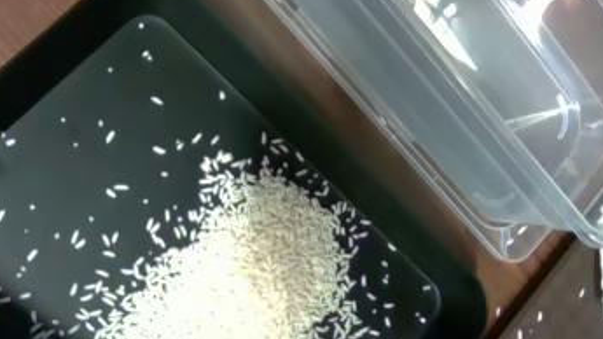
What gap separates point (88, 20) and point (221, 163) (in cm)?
9.6

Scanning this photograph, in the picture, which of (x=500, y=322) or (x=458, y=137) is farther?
(x=500, y=322)

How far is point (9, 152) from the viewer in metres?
0.298

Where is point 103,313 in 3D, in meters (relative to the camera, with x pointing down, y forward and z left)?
(0.075, 0.301, 0.102)

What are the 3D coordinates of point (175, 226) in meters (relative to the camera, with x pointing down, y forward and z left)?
(0.031, 0.314, 0.067)

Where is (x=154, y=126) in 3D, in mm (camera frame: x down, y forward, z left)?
(-22, 317, 77)

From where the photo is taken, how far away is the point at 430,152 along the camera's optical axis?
34.8 centimetres

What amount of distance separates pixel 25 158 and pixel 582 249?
351 millimetres

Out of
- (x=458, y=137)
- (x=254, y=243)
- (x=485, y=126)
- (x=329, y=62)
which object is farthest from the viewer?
(x=329, y=62)

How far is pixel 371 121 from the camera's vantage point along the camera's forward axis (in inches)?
13.89

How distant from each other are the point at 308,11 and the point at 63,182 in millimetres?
162

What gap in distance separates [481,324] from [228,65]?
210mm

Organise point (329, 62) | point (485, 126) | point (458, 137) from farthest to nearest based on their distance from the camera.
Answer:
1. point (329, 62)
2. point (458, 137)
3. point (485, 126)

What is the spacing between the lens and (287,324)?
32.4 cm

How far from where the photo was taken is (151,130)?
0.316 meters

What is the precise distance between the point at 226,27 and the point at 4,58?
0.112m

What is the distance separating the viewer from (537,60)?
384 millimetres

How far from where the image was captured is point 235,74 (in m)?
0.329

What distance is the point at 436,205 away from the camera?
35.9 centimetres

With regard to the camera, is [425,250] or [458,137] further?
[425,250]

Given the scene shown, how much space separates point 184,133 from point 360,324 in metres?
0.150

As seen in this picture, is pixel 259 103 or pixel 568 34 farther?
pixel 568 34

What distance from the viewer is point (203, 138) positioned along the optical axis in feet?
1.058
